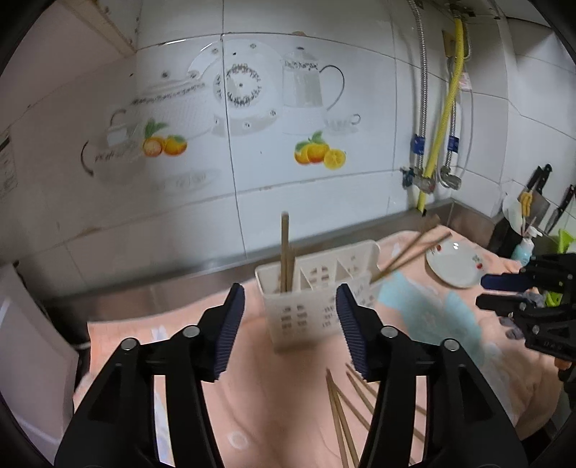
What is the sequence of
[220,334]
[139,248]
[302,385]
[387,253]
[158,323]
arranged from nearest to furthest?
[220,334]
[302,385]
[139,248]
[158,323]
[387,253]

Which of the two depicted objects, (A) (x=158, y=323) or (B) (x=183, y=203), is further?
(A) (x=158, y=323)

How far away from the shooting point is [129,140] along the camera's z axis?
0.225 m

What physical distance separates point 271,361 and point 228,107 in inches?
15.20

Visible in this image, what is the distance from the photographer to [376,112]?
1.150 feet

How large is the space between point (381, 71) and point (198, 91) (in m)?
0.327

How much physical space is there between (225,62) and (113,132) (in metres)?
0.181

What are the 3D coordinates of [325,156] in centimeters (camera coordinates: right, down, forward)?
(6.0, -12.9, 35.8)

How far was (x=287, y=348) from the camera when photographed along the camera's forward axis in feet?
1.074

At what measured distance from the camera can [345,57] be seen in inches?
11.00

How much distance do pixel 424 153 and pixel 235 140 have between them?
43.9 cm

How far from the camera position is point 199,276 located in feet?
1.104

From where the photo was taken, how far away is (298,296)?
0.264m

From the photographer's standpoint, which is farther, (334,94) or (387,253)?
(387,253)

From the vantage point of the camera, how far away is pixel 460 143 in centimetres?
48.5

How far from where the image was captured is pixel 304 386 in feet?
0.891

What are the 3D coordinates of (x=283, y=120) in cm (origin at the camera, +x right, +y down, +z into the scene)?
(-1.1, -16.8, 30.1)
